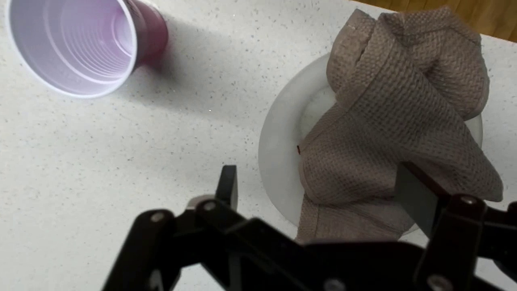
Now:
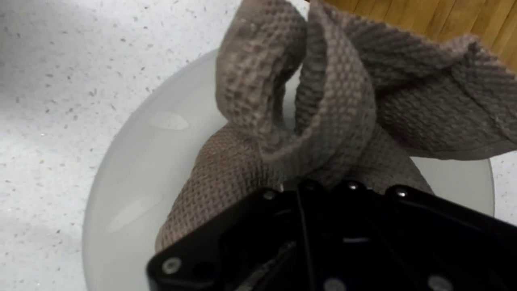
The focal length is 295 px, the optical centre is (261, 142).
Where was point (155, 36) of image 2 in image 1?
[264, 44]
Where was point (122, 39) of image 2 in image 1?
[246, 50]
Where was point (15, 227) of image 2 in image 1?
[202, 162]
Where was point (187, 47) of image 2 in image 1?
[283, 47]
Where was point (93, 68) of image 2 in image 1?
[232, 69]
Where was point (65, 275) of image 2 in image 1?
hidden
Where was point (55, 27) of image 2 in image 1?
[210, 50]
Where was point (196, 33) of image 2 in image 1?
[288, 37]
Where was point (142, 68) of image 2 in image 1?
[258, 64]
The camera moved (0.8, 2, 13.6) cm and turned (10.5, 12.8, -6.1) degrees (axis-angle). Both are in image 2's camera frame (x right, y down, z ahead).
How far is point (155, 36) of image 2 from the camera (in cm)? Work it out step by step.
Match in image 1: (264, 44)
Lens distortion: small
Without the rotation = (264, 44) rotated by (-10.5, -12.8, 6.1) degrees = (206, 97)
Parallax in y = 97 - 36 = 61 px
Pixels from centre = 97 - 142 = -45 px
Depth = (focal length · move down - pixels from centre · move ahead) / parallax = (295 · 2 - (-45) · 13.6) / 61 = (590 - (-612)) / 61 = 1202 / 61 = 19.7 cm
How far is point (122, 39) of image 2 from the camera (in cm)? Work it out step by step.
Match in image 1: (246, 50)
Lens distortion: small
Without the rotation = (246, 50) rotated by (-10.5, -12.8, 6.1) degrees = (187, 100)
Parallax in x = 187 - 122 = 65 px
Pixels from centre = 187 - 261 = -74 px
Depth = (focal length · move right - pixels from centre · move ahead) / parallax = (295 · 0.8 - (-74) · 13.6) / 65 = (236 - (-1006.4)) / 65 = 1242.4 / 65 = 19.1 cm
